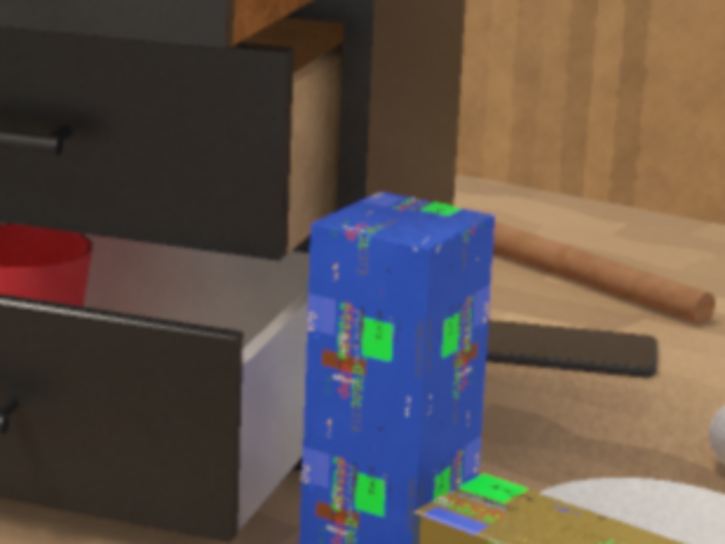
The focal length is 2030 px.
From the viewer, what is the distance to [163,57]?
1111mm

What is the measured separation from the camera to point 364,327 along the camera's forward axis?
1057 mm

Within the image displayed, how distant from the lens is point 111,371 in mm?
1097

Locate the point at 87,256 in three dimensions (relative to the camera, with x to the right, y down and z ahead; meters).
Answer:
(-0.168, -0.009, 1.242)

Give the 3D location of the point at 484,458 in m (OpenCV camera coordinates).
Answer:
(0.074, 0.115, 1.280)

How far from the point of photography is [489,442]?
1.30 m

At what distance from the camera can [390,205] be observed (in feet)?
3.59

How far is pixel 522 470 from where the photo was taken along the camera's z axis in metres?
1.27

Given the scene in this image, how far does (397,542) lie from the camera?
1082 millimetres

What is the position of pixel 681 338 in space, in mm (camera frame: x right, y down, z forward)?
(227, 47, 1500)

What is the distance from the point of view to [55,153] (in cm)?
110.9

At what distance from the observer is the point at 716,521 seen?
118.4 cm
